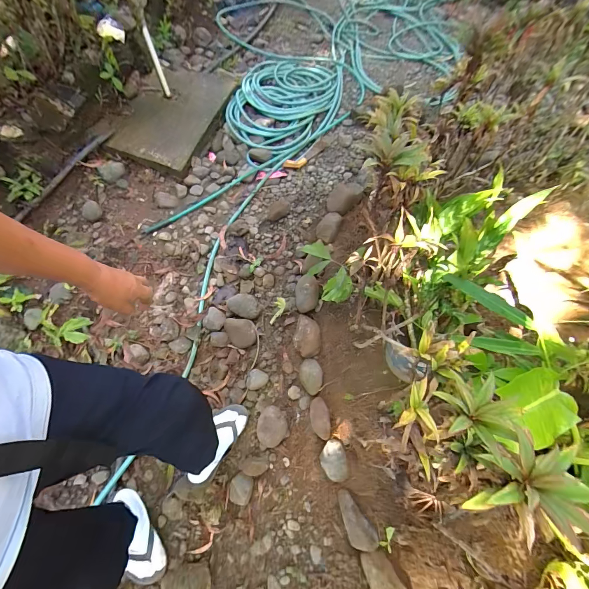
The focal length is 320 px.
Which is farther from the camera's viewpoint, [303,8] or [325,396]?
[303,8]

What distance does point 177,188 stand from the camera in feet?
4.452

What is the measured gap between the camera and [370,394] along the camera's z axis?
96.1 cm

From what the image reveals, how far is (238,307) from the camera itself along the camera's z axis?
3.648 ft

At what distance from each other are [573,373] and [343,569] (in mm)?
811

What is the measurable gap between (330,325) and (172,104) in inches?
51.95

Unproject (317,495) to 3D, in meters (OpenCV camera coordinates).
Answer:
(0.067, 0.586, 0.921)

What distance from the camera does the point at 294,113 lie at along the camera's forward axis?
1603 mm

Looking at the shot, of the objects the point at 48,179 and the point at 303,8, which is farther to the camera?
the point at 303,8

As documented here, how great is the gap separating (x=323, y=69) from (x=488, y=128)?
4.674ft

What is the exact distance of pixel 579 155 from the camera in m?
1.343

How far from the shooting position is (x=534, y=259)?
1.111 meters

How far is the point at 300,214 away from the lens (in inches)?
52.60

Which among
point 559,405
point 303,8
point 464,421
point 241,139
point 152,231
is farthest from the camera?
point 303,8

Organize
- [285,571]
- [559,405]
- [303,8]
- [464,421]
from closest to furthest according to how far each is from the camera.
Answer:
[464,421] < [559,405] < [285,571] < [303,8]

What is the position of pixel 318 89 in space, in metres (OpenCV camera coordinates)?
(0.127, -1.101, 1.699)

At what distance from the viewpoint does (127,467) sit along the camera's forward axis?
0.952 metres

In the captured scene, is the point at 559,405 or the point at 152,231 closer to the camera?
the point at 559,405

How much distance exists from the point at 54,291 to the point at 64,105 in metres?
0.772

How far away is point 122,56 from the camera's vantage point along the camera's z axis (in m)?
1.432

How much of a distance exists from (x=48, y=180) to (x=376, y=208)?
1.302 metres

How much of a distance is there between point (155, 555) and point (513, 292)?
1326 mm

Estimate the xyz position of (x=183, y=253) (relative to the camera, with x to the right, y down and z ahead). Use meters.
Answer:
(-0.434, -0.161, 1.238)
